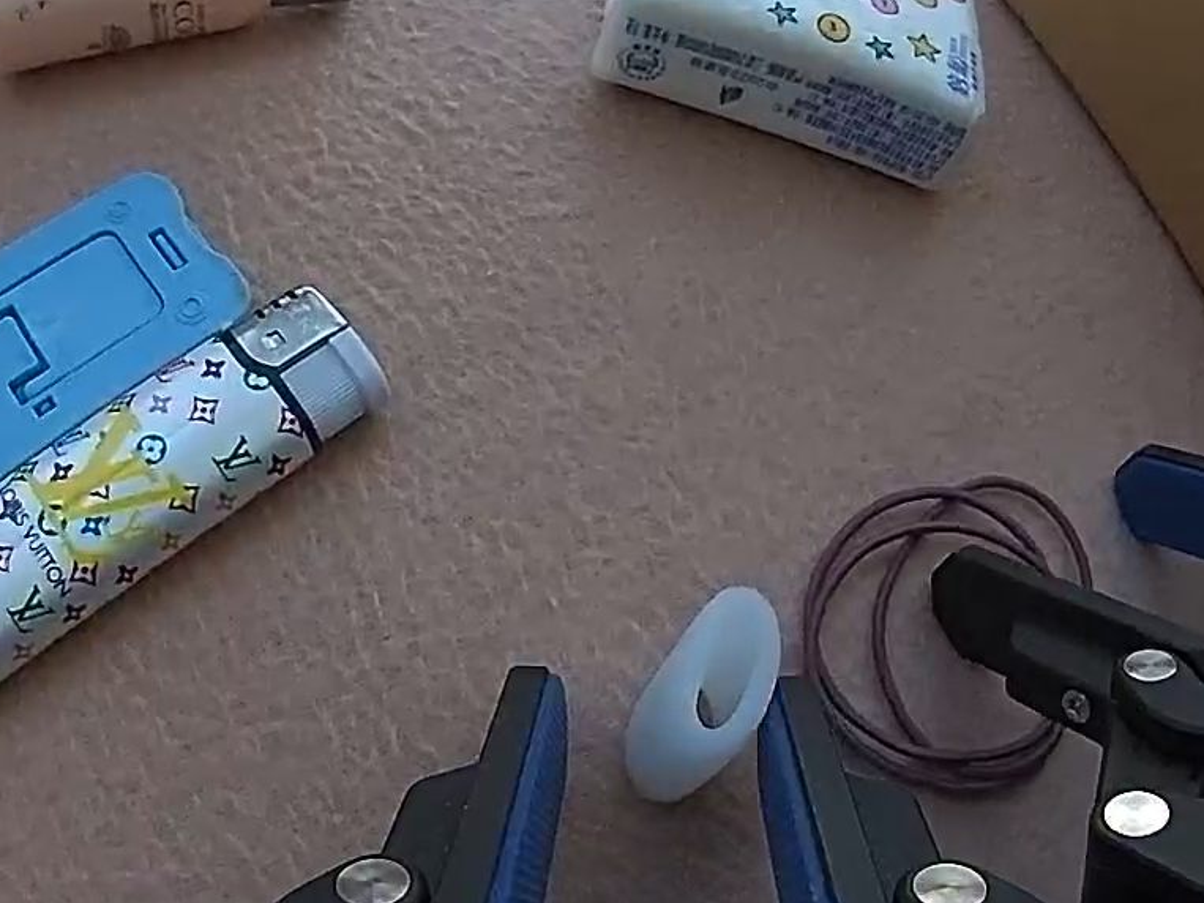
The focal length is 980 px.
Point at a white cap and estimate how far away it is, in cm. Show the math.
Position in the image: (706, 696)
Opposite edges: (639, 795), (775, 611)
Span in pixels = √((775 − 639)² + (795 − 611)²) = 229 px
Real span ≈ 2.9 cm
Depth = focal length × real span / span in pixels = 980 × 2.9 / 229 = 12.4 cm
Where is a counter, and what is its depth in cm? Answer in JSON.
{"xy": [501, 251], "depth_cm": 16.0}
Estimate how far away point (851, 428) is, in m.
0.165
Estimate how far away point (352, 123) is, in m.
0.162
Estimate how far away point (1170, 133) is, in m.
0.203
